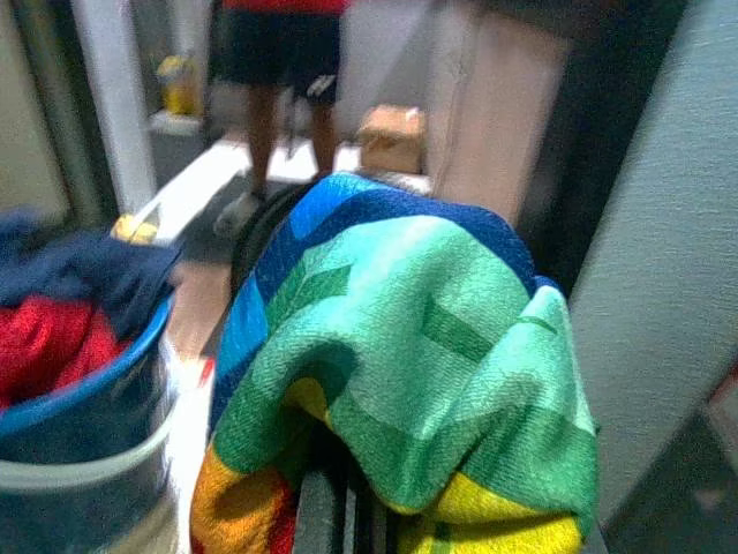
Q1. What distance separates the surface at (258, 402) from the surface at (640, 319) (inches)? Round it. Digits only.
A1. 16

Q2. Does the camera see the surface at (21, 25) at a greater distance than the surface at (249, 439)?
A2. Yes

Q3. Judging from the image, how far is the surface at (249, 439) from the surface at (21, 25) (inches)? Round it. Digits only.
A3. 50

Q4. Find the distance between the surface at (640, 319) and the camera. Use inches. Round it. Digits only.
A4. 15

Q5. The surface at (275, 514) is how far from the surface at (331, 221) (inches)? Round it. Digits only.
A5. 2

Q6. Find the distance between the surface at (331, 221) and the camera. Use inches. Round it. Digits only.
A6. 3

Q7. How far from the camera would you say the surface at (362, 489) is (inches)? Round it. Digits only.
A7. 3

